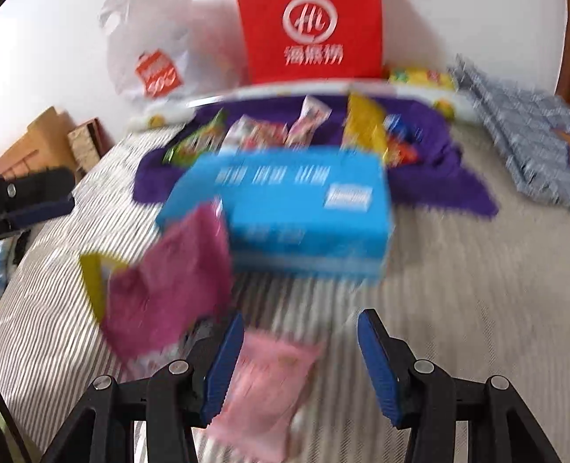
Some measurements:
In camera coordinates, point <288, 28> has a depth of 35 centimetres.
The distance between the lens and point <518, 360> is 12 centimetres.
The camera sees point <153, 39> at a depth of 34 centimetres.
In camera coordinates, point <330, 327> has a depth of 16 centimetres.
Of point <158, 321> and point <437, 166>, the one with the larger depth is point <437, 166>.
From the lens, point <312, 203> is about 16 centimetres away.
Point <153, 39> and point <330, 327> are 50 centimetres apart.
